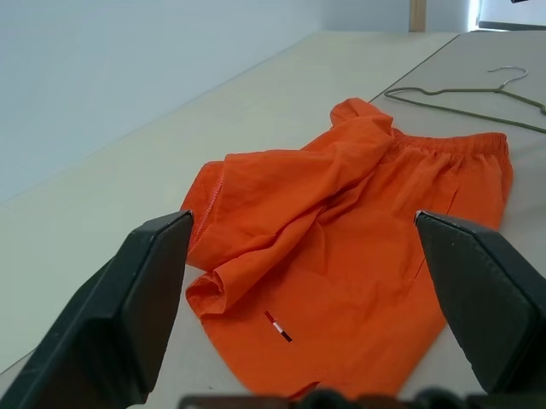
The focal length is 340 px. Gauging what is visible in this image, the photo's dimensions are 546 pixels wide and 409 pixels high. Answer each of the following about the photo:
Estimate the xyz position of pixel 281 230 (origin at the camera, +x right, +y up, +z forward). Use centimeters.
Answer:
(0.8, -2.6, 30.5)

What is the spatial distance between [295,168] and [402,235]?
122 mm

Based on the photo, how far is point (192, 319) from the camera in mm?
295

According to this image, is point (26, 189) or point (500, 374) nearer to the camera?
point (500, 374)

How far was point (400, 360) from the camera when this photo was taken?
22.0 centimetres

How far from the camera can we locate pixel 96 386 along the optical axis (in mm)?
61

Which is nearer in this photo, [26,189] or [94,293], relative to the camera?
[94,293]

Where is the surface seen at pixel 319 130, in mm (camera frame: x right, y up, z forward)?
(72, 109, 511)

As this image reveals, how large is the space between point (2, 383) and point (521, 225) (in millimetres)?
476

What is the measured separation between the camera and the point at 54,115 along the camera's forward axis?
0.577 meters

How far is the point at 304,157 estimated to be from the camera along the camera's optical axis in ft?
1.148

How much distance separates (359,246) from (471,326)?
23.0cm

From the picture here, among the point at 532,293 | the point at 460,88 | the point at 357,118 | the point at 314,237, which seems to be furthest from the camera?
the point at 460,88

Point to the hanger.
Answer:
(466, 94)

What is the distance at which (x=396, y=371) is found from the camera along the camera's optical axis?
0.215m

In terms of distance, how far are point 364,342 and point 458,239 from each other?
17.8cm

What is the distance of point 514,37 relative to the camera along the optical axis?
0.622 metres

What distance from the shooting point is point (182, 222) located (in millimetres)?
94
